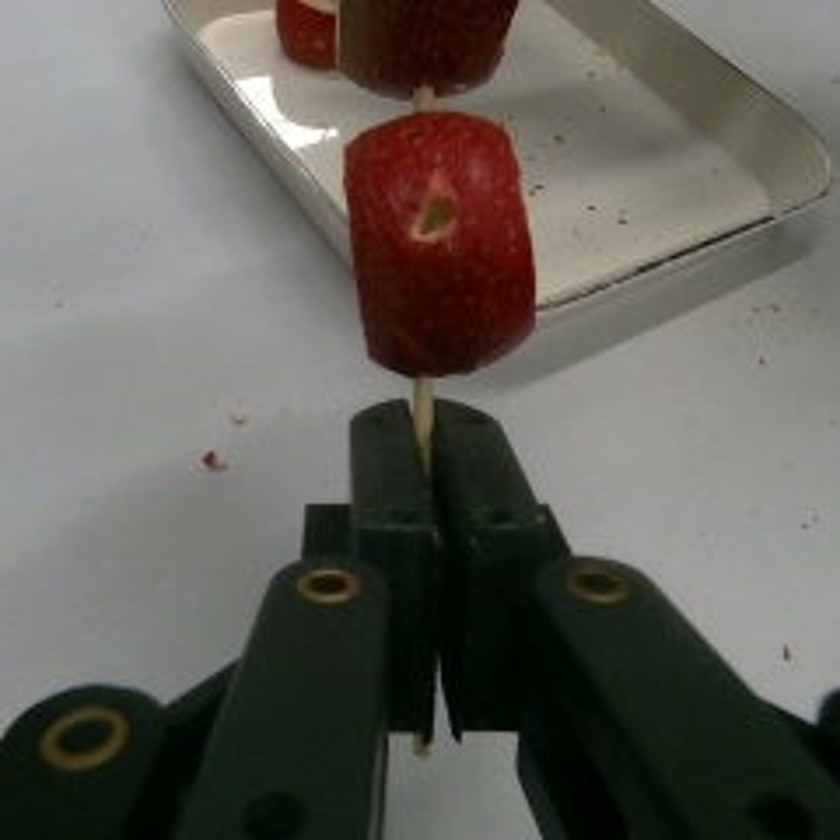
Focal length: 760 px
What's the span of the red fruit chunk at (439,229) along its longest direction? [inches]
The overall length of the red fruit chunk at (439,229) works out to 1.1 inches.
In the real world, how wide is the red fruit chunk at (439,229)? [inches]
To fit around the red fruit chunk at (439,229), the fingers should spread 0.7 inches.
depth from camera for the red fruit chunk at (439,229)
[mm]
Seen from the camera, the red fruit chunk at (439,229) lies at a depth of 77 millimetres.
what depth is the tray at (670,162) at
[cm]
The tray at (670,162) appears at a camera distance of 22.0 centimetres.
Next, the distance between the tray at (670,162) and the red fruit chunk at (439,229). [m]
The 3D distance between the tray at (670,162) and the red fruit chunk at (439,229) comes to 0.175 metres.
